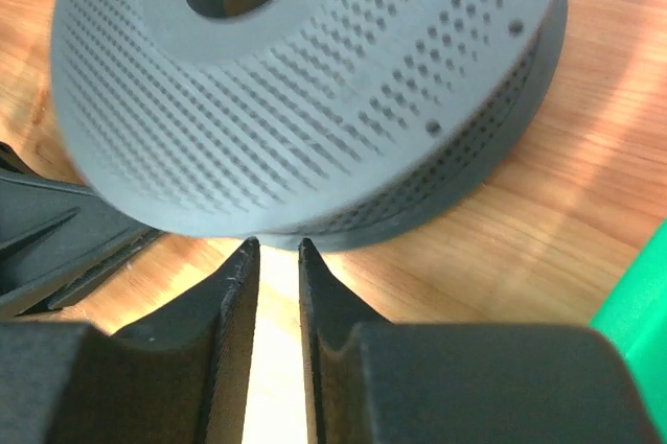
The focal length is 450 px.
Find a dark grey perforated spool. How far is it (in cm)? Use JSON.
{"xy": [307, 117], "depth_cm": 13.2}
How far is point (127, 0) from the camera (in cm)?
17.6
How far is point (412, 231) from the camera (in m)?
0.179
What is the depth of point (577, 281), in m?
0.151
